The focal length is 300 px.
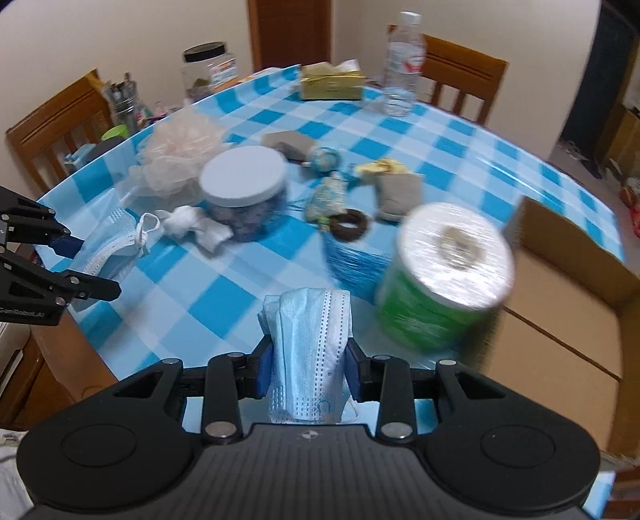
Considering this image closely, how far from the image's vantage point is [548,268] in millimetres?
306

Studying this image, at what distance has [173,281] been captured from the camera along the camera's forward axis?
31.9 centimetres

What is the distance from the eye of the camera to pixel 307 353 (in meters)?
0.128

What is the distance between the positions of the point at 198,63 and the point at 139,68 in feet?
2.465

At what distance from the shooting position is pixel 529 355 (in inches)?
9.70

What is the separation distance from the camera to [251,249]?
1.123 feet

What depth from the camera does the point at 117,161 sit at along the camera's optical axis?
36.8 centimetres

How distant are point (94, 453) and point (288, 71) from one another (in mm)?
840

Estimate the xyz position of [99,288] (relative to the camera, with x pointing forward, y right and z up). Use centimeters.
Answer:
(17.5, -15.2, -1.0)

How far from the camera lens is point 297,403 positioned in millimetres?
119

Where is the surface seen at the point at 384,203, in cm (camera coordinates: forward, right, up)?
(36.1, 9.4, 9.0)

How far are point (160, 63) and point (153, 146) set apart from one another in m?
1.060

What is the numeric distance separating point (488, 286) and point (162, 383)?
0.215 meters

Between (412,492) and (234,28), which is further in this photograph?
(234,28)

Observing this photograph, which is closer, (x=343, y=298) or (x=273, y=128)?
(x=343, y=298)

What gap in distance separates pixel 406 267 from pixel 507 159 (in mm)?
470

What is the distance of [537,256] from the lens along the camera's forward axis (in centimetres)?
31.7

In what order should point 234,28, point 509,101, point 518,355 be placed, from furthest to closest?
1. point 509,101
2. point 234,28
3. point 518,355

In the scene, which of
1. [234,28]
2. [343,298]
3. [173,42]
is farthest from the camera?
[234,28]

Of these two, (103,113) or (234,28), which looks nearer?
(103,113)

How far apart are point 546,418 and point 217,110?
0.664m

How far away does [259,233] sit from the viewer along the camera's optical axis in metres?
0.347

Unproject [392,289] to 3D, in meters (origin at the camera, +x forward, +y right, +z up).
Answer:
(0.241, 0.068, -0.011)
